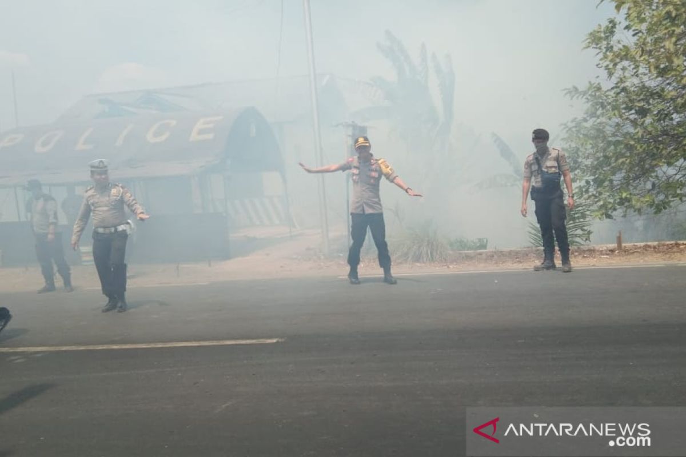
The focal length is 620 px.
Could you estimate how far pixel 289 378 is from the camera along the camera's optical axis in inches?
172

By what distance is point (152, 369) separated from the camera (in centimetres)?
484

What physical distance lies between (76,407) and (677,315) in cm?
481

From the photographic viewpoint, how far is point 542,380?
13.0 ft

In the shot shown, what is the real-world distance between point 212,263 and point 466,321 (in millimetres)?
9857

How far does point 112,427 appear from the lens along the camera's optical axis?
3.72m

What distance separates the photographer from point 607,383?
3.83 meters

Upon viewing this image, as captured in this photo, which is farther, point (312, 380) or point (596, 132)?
point (596, 132)

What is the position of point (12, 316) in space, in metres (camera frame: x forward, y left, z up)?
(7.52, 4.02, -1.08)

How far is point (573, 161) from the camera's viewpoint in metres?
11.0

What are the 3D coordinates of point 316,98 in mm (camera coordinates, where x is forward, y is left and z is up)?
(13523, 570, 2851)

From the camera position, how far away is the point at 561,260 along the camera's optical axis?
26.9ft

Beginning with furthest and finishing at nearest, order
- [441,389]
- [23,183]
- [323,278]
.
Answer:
[23,183], [323,278], [441,389]

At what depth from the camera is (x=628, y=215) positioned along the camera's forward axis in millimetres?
15703

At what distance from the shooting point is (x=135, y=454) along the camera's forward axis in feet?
10.9

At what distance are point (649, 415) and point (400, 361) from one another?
1.73 metres

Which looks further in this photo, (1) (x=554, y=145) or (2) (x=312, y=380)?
(1) (x=554, y=145)

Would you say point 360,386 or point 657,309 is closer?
point 360,386

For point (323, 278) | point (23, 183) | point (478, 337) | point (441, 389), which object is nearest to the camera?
point (441, 389)

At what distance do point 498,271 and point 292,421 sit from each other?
556 cm

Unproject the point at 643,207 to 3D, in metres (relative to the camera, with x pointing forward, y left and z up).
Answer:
(9.96, -4.86, 0.35)

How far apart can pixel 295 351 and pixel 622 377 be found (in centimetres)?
246

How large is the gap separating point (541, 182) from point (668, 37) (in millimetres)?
2787
